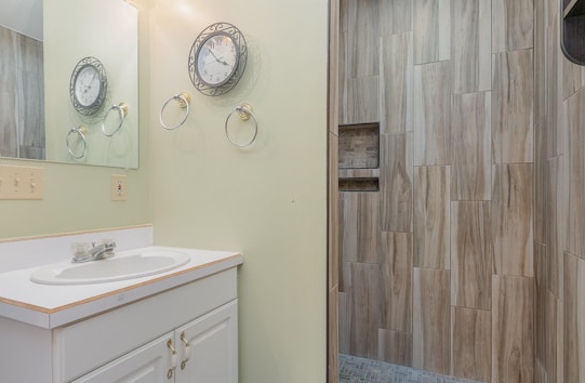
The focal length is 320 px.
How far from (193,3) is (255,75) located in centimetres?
50

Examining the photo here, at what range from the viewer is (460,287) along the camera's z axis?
1.99m

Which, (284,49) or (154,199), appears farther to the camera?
(154,199)

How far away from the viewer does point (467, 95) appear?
6.57ft

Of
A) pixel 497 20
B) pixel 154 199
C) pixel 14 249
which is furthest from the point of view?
pixel 497 20

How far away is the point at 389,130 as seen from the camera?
222cm

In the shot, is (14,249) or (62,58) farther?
(62,58)

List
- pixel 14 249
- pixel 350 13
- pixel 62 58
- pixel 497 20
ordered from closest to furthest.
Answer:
pixel 14 249, pixel 62 58, pixel 497 20, pixel 350 13

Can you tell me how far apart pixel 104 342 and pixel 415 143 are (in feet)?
6.55

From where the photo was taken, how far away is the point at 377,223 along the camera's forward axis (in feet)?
7.37

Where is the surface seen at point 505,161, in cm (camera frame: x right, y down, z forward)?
(129, -18, 191)

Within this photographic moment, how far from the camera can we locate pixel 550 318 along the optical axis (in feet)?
5.09

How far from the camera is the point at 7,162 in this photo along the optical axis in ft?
3.68

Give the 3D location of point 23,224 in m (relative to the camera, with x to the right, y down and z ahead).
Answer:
(-0.96, 0.12, 1.15)

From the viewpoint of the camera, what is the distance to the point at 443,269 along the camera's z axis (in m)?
2.04

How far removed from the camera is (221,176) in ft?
4.81

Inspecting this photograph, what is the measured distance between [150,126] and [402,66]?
1652mm

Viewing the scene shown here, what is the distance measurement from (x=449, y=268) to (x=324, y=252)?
46.3 inches

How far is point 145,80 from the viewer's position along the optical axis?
163 centimetres

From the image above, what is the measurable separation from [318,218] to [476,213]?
125cm

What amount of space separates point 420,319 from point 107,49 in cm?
235

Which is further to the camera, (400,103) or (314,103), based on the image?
(400,103)

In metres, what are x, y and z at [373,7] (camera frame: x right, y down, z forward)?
(0.58, -1.31, 2.30)
